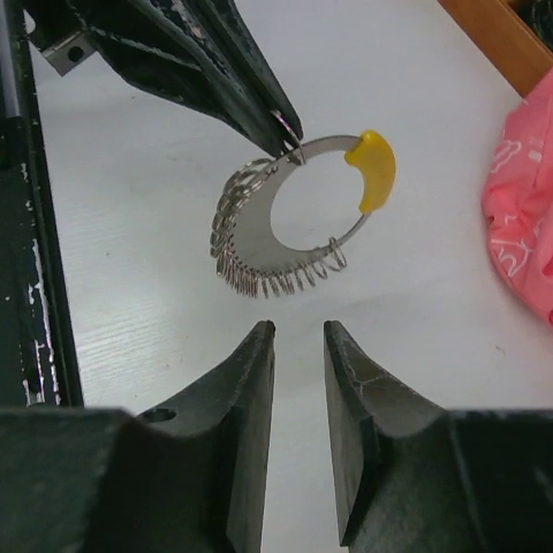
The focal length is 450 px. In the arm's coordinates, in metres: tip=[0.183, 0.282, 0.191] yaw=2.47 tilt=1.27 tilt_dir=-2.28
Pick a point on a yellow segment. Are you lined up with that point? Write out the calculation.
Yellow segment: at (372, 156)
Where the gripper would land if it went straight down: (267, 396)
Error right in the image ≈ 0.031 m
Error up in the image ≈ 0.075 m
Image right, in the arm's axes = (cos(yaw), sin(yaw)) = (cos(2.47), sin(2.47)) = (-0.783, 0.622)
Image up, in the arm's axes = (-sin(yaw), cos(yaw)) = (-0.622, -0.783)
Move = error right × image right + error up × image up = 0.031 × (-0.783, 0.622) + 0.075 × (-0.622, -0.783) = (-0.071, -0.039) m
Goal = tip + move = (0.183, 0.282) + (-0.071, -0.039) = (0.112, 0.243) m
Length of the move = √((-0.071)² + (-0.039)²) = 0.081 m
Lined up (within 0.02 m)? 0.081 ≥ 0.02, so no
